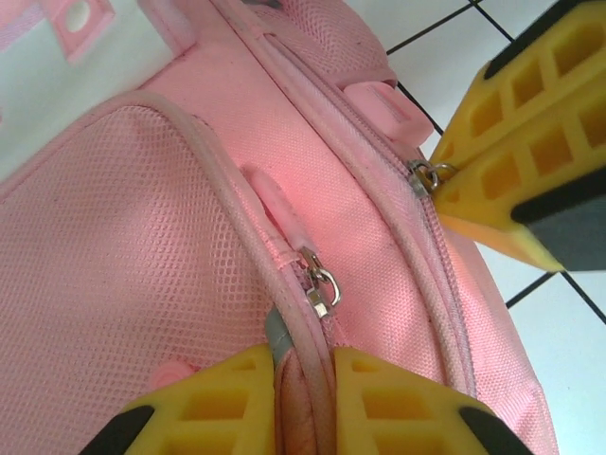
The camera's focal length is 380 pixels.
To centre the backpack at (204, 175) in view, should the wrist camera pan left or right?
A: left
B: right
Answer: A: left
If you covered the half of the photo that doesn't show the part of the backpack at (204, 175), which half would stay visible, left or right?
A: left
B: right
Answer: A: left
